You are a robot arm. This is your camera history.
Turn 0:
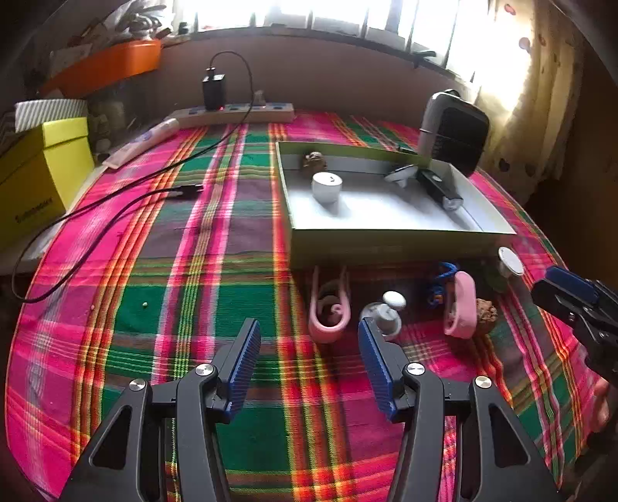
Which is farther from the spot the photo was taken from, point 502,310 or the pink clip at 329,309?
point 502,310
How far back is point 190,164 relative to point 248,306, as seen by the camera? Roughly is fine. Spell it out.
one hundred ten millimetres
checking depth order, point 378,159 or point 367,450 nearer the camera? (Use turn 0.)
point 367,450
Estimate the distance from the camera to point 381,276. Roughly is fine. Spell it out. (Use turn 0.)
one hundred sixty-eight millimetres
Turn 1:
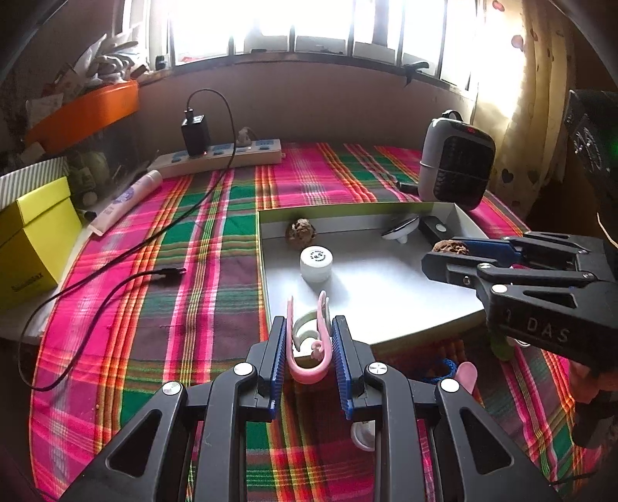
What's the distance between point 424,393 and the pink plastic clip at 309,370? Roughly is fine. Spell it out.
fifty-two millimetres
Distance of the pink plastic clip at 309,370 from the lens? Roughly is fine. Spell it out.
one hundred one millimetres
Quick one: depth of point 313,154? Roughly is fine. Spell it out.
four hundred twenty-nine millimetres
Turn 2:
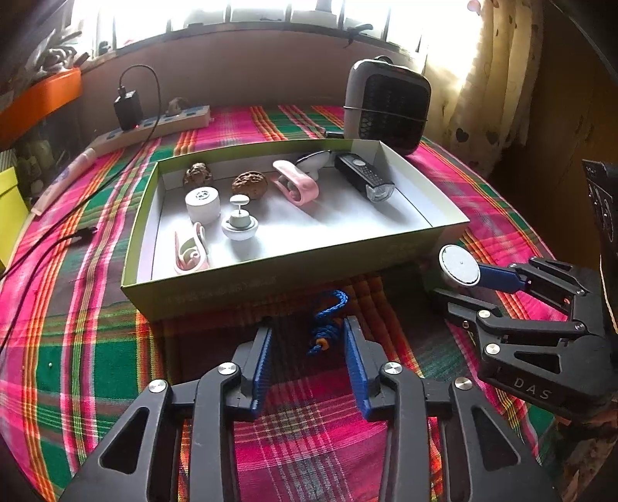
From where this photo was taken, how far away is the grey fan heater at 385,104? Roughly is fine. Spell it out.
two hundred forty millimetres
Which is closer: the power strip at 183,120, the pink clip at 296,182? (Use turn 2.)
the pink clip
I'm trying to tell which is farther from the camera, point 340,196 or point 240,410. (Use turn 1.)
point 340,196
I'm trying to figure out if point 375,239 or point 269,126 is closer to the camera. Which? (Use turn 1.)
point 375,239
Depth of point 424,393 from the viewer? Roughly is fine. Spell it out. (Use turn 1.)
sixty-eight millimetres
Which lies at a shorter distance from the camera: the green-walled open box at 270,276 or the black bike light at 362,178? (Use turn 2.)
the green-walled open box
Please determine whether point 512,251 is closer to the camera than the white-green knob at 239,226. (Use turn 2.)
no
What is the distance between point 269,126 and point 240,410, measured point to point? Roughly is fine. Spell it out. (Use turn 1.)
five hundred fifty-five millimetres
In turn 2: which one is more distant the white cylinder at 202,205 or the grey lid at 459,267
the white cylinder
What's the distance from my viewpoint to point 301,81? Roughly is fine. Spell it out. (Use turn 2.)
four hundred fifty-three millimetres
